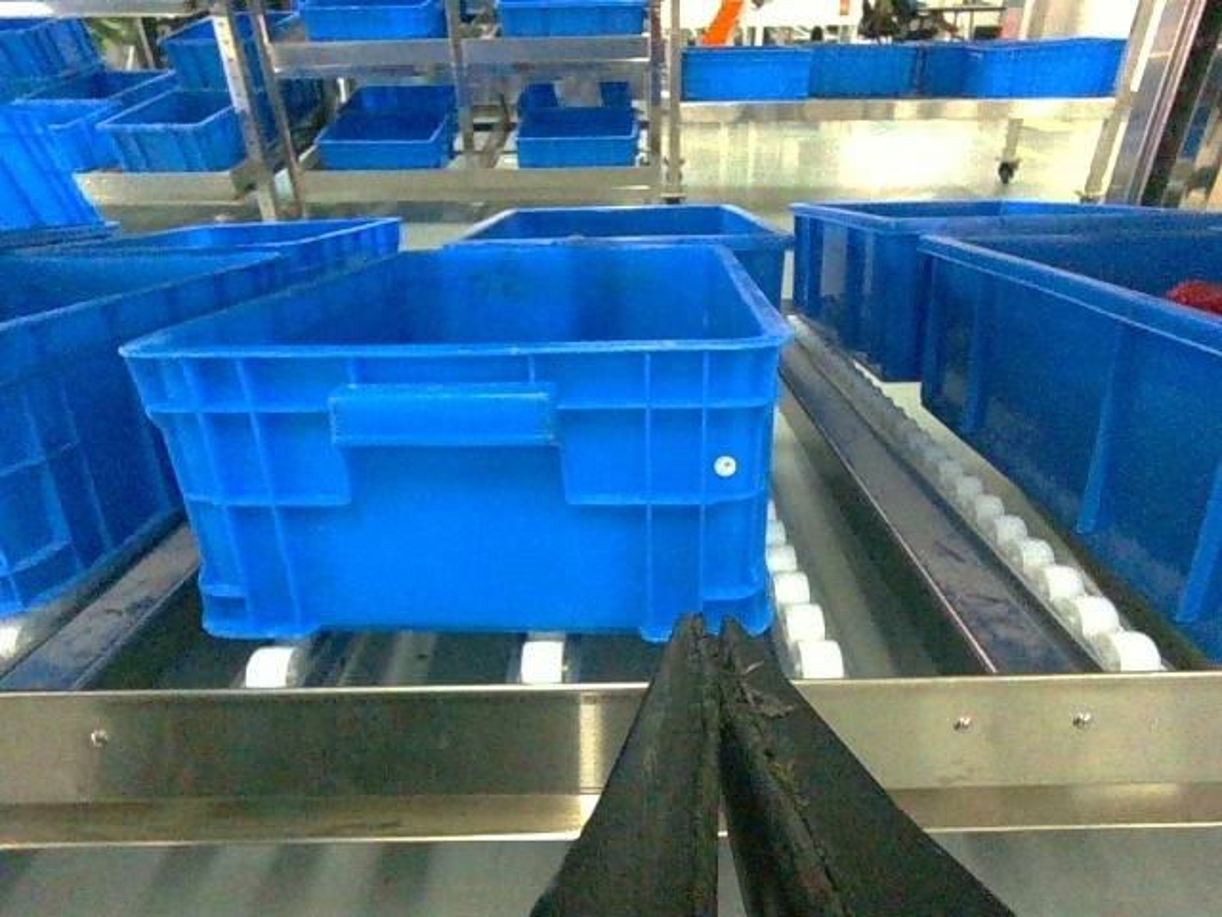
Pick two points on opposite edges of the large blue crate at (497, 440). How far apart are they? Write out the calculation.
True span ≈ 29.8 cm
Opposite edges: (166, 439), (770, 442)
Span in the image = sqrt((770 - 166)^2 + (442 - 439)^2) = 604 px
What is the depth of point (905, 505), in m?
0.527
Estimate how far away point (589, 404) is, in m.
0.351
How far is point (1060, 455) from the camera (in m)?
0.535
